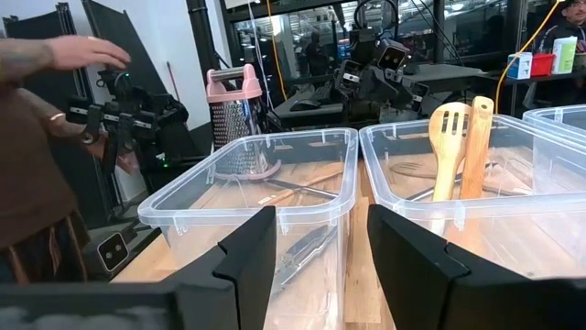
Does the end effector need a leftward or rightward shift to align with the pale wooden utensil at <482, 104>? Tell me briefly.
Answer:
Hmm, right.
